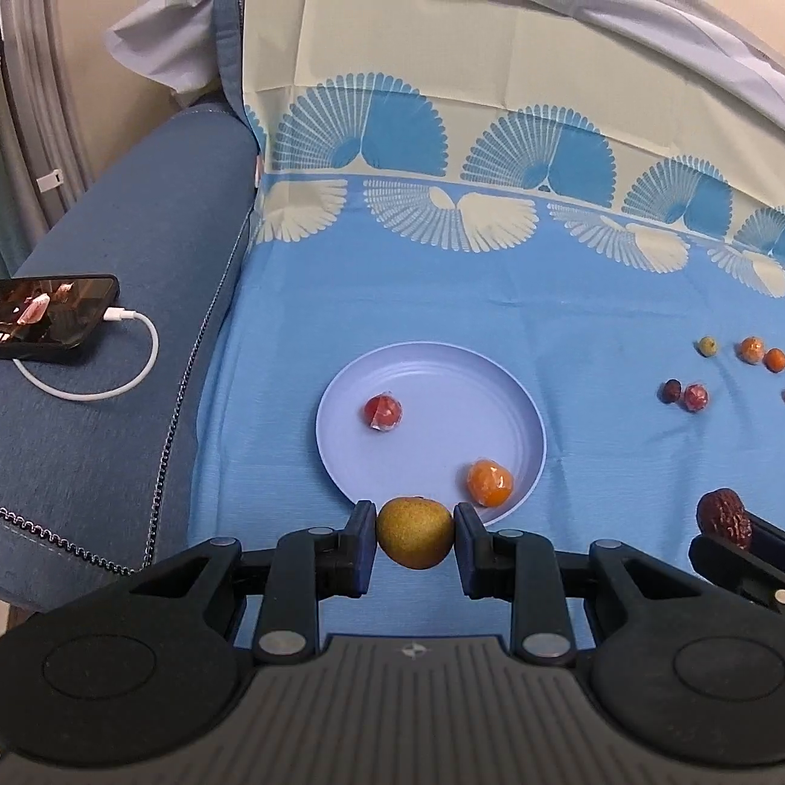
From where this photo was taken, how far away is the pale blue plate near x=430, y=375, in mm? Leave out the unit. 439
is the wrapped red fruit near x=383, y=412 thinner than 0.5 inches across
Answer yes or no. No
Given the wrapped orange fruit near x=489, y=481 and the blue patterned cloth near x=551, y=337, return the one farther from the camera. blue patterned cloth
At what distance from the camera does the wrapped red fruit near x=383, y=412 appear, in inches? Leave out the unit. 15.3
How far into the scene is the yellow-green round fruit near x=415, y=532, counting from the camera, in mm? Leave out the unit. 134
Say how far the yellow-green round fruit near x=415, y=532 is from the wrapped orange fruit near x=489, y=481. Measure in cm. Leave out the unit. 22.7
